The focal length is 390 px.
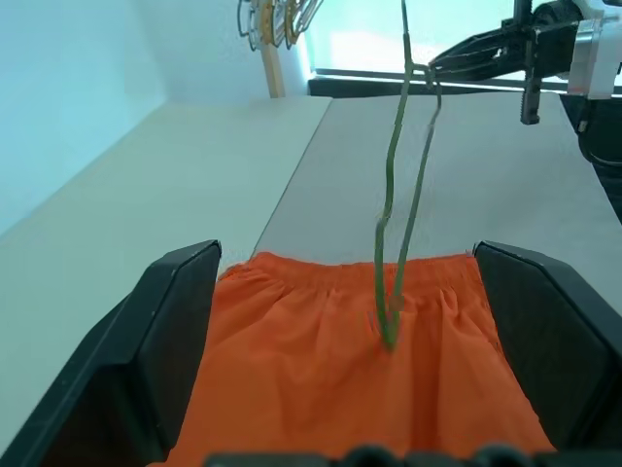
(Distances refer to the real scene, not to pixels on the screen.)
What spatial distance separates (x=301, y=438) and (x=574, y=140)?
0.53m

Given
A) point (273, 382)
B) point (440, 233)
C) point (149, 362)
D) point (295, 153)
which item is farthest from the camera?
point (295, 153)

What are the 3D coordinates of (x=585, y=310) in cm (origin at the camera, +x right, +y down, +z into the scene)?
(4.7, 1.3, 6.5)

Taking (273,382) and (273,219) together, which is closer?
(273,382)

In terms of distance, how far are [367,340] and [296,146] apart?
15.92 inches

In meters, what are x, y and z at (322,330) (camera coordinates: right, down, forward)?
(0.009, 0.078, 0.316)

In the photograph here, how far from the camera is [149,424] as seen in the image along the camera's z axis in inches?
2.59

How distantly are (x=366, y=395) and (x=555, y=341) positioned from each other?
0.23m

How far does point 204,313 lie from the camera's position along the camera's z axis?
3.59 inches

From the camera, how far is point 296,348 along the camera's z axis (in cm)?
30.8

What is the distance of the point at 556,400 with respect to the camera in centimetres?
7.1

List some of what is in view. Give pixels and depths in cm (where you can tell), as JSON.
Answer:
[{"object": "shorts", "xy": [291, 388], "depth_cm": 28.5}, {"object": "hanger", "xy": [393, 195]}]

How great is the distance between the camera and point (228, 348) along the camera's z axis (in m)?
0.31

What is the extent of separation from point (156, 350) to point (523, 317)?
0.07m

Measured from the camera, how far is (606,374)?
0.195ft

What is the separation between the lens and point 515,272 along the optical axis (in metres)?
0.08

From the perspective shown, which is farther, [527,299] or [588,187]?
[588,187]

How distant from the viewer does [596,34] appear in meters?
0.26
